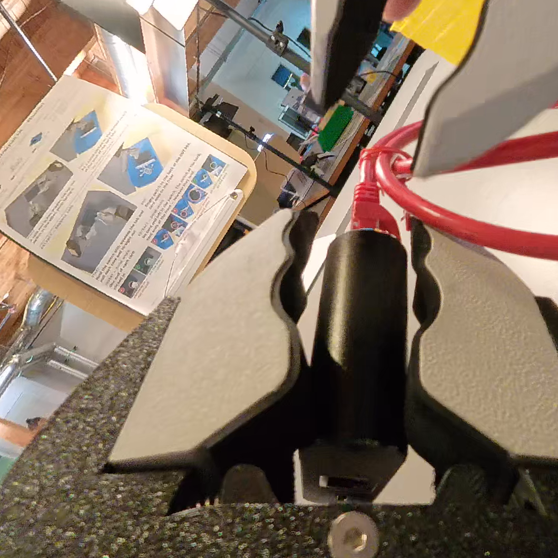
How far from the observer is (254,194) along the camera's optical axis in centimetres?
211.4

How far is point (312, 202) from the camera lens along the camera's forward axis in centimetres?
216.5

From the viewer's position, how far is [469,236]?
0.10m

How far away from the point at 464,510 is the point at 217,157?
0.71 meters

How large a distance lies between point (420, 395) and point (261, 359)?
2.9 centimetres

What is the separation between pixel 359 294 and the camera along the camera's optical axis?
0.322ft

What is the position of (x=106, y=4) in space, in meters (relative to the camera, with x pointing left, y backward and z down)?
(0.260, -0.690, -0.428)

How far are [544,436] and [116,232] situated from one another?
2.380ft

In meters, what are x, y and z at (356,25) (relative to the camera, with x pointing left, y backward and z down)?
(-0.019, -0.098, -0.062)

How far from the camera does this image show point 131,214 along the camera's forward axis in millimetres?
719

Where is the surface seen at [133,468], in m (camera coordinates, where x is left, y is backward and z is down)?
(0.020, -0.068, 0.027)

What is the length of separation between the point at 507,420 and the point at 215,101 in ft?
6.58

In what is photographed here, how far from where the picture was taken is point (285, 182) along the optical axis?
2350mm

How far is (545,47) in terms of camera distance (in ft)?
0.22

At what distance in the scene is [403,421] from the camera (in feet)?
0.28

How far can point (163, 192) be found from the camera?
71.7cm
